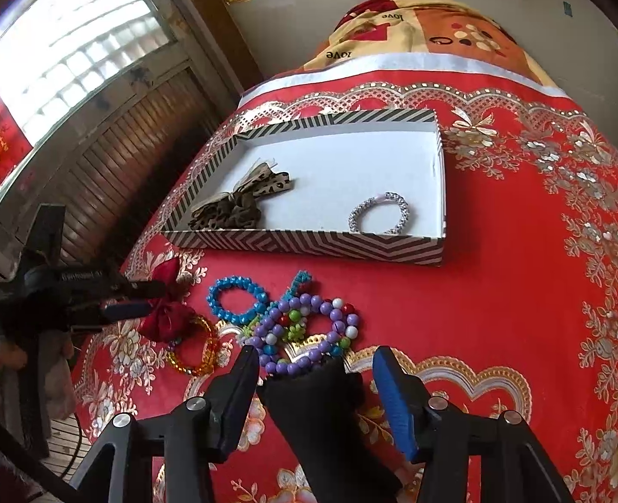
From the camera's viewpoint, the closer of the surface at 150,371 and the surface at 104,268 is the surface at 104,268.
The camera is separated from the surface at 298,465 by 14.0 centimetres.
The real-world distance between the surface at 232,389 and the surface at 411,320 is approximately 14.3 centimetres.
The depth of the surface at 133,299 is 19.4 centimetres.
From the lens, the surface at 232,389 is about 8.0 centimetres away.
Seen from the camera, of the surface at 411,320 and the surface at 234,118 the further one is the surface at 234,118.
